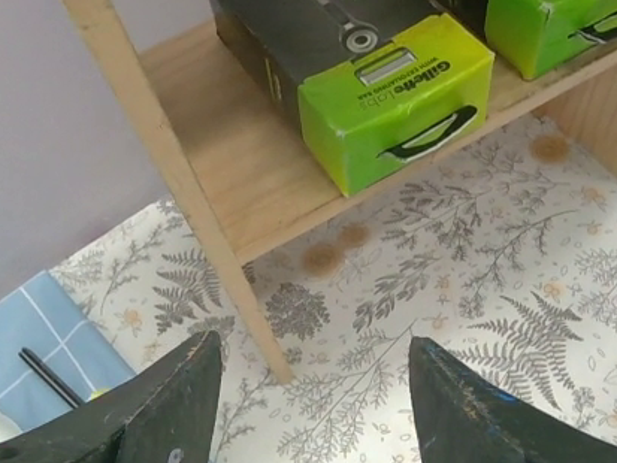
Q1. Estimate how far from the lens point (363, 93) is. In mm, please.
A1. 315

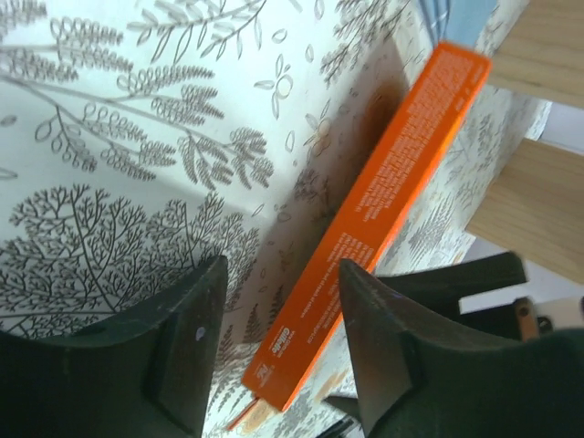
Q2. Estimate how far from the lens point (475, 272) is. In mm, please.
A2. 239

